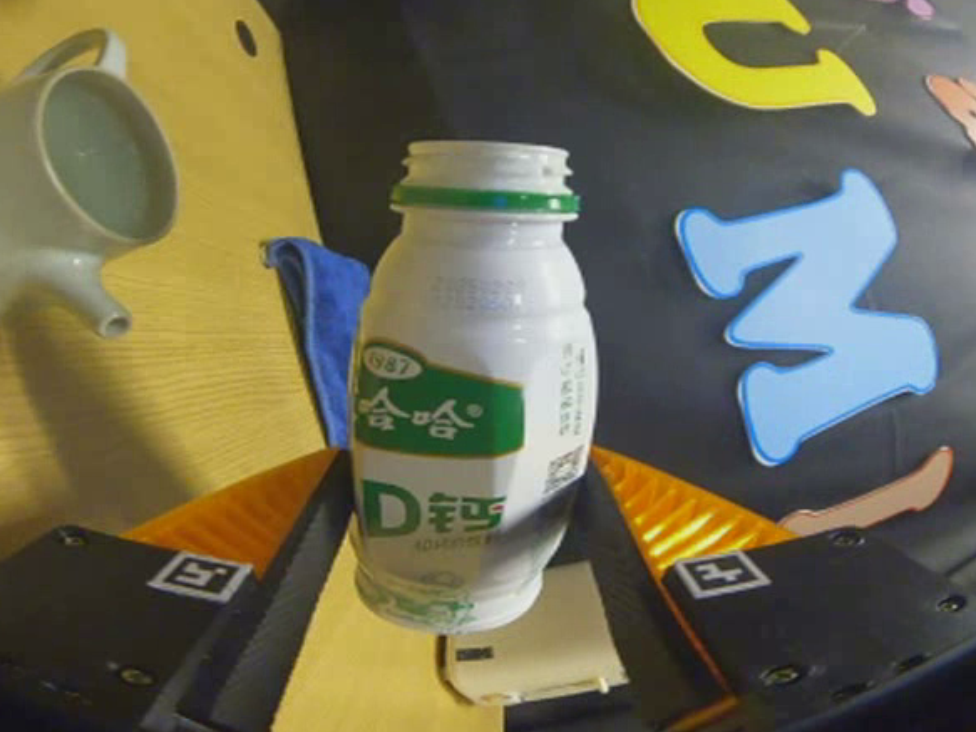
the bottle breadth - 5 centimetres
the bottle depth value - 11 centimetres
